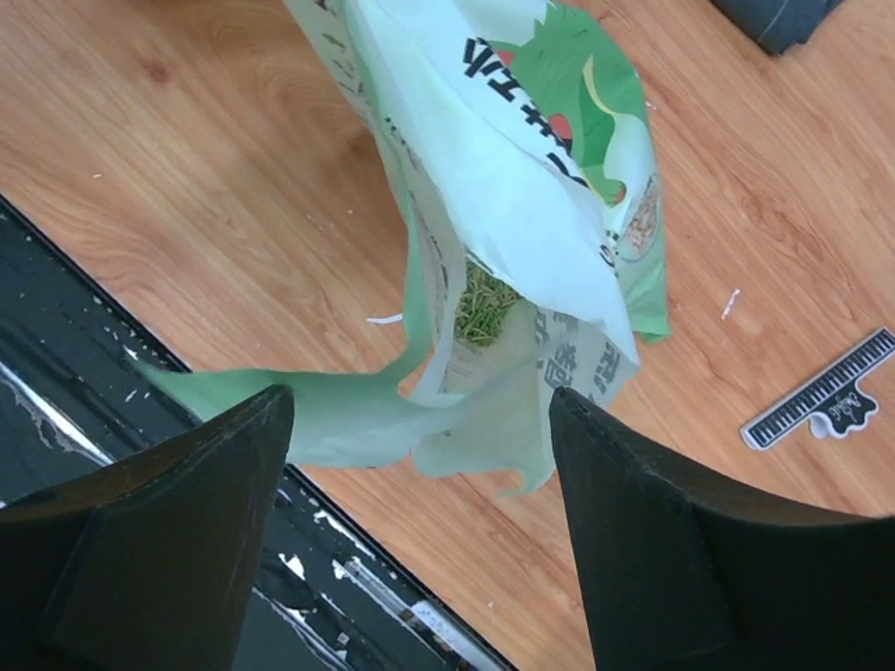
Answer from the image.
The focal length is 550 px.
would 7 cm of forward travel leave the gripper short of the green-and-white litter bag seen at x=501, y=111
Yes
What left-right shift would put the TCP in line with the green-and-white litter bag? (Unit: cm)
Right by 2.7 cm
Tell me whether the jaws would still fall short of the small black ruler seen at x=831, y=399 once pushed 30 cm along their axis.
No
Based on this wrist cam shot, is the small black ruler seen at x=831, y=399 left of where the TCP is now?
No
